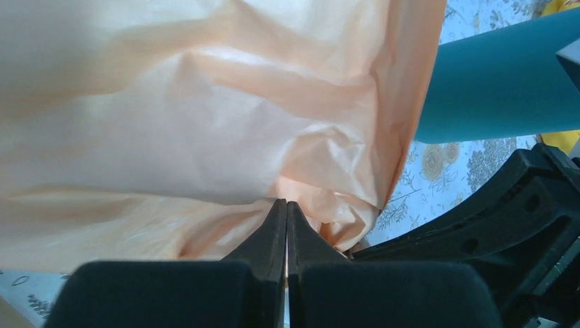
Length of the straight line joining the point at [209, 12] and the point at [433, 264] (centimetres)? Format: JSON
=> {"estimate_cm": 18.4}
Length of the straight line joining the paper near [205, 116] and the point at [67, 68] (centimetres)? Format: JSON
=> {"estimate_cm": 7.3}
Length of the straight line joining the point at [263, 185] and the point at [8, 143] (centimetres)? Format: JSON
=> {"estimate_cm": 12.9}
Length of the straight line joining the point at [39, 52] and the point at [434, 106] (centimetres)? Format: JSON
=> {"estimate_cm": 28.2}
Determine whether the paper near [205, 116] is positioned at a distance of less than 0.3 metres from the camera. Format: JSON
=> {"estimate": true}
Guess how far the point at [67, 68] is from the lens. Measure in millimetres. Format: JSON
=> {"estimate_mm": 157}
